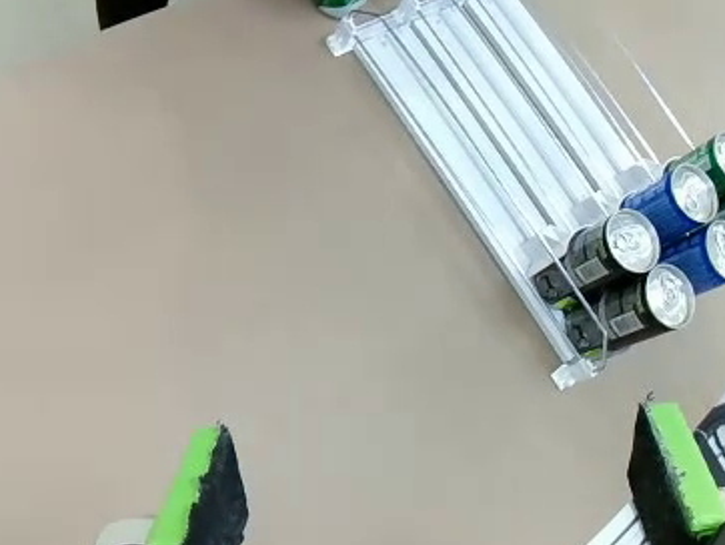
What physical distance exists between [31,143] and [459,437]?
16.41 inches

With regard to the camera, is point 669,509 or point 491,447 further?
point 491,447

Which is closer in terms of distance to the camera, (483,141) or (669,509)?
(669,509)

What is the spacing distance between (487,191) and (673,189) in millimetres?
172

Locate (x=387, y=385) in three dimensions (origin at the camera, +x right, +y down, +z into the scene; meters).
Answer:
(0.020, 0.090, 0.570)

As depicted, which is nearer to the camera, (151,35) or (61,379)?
(61,379)

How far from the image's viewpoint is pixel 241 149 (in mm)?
584

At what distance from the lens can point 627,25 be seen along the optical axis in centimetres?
79.4

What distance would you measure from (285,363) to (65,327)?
0.551 ft

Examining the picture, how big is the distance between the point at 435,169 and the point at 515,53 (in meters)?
0.175

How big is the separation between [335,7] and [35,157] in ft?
0.991

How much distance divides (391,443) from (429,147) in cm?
26.1

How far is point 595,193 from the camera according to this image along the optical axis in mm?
692

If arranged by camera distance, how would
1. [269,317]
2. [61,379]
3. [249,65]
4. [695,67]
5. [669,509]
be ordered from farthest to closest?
[695,67], [249,65], [269,317], [61,379], [669,509]

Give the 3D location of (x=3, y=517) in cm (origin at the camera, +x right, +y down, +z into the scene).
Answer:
(-25.2, 17.5, 44.7)

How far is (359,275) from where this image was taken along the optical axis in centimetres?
58.9

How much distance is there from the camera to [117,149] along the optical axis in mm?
549

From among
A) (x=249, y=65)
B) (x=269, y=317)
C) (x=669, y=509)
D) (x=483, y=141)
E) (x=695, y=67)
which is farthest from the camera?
(x=695, y=67)

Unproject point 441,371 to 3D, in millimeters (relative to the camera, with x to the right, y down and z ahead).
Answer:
(64, 82, 589)

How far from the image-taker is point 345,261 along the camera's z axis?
588mm

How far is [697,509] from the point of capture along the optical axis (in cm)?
10.4

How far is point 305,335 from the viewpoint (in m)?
0.560

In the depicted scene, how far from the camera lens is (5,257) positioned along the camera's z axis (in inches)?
19.57
